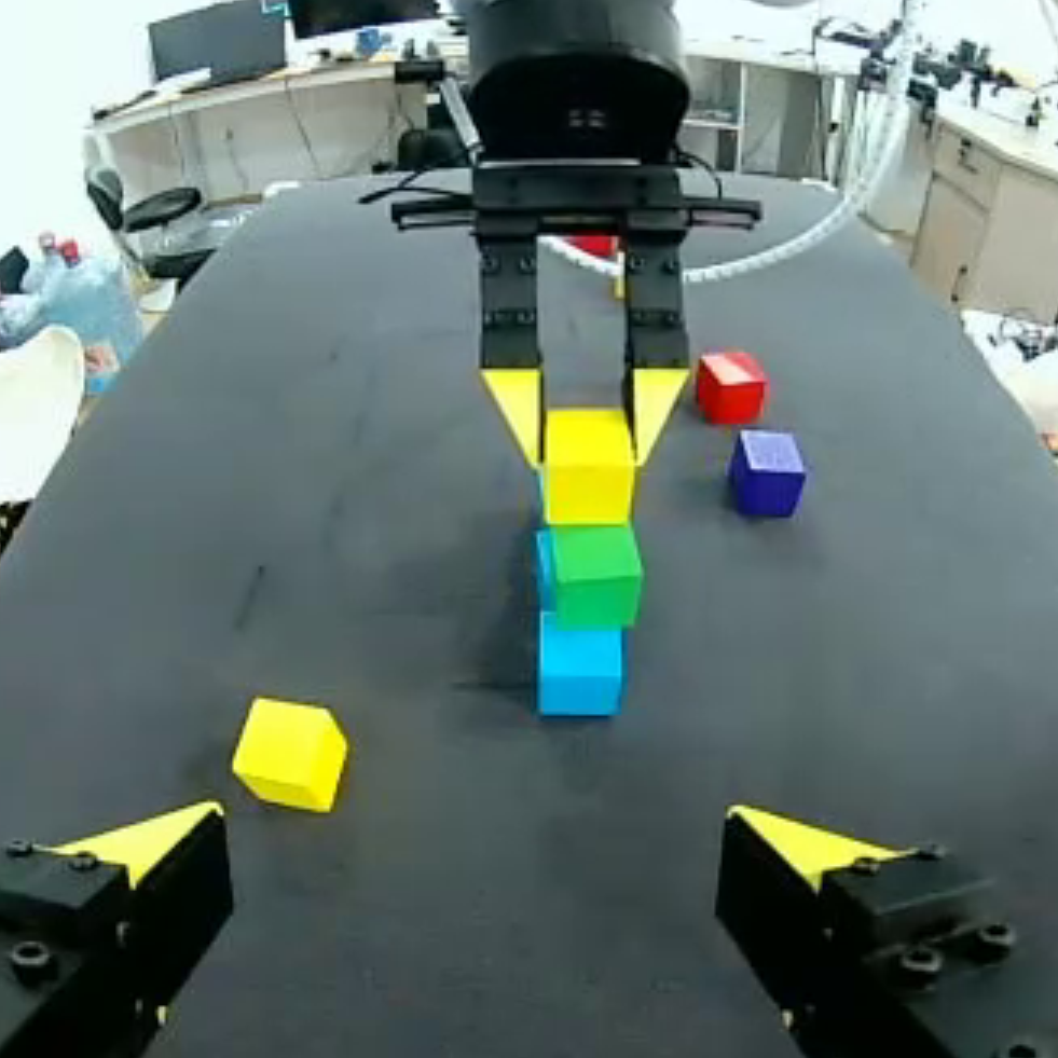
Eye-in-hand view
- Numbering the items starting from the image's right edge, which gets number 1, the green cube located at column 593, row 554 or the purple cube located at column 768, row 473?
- the purple cube
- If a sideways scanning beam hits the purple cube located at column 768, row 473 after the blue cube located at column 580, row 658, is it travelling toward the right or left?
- right
